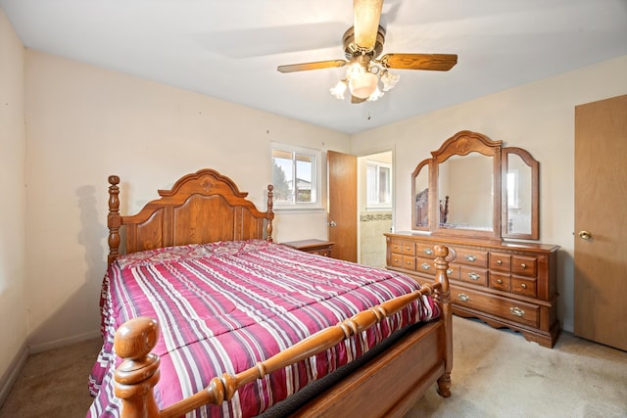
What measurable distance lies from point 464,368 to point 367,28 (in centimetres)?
244

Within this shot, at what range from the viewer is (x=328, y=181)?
393 centimetres

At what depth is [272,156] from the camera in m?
3.60

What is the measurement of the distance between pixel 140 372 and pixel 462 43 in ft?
8.91

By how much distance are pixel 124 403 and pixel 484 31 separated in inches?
109

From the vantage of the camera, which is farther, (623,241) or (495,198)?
(495,198)

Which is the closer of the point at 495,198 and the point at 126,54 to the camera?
the point at 126,54

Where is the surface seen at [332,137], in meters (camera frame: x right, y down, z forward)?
(0.32, -1.21, 4.29)

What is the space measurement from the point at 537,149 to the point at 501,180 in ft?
1.41

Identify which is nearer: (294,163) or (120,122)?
(120,122)

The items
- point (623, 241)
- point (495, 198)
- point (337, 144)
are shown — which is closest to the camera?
point (623, 241)

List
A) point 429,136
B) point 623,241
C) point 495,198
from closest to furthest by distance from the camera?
point 623,241 → point 495,198 → point 429,136

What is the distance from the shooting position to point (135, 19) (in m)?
1.78

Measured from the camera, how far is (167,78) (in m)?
2.60

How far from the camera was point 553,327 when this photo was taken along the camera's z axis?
2285mm

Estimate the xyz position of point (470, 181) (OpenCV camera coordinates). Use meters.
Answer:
(1.90, -0.33, 3.06)

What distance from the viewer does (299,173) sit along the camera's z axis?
154 inches

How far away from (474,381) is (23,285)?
3.55 metres

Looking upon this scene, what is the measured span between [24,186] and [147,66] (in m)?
1.44

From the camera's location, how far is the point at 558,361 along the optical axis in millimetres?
2006

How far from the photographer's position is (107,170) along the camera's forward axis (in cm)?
243

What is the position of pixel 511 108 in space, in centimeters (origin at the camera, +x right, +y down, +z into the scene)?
(217, -110, 277)

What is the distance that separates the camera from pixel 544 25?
1825mm
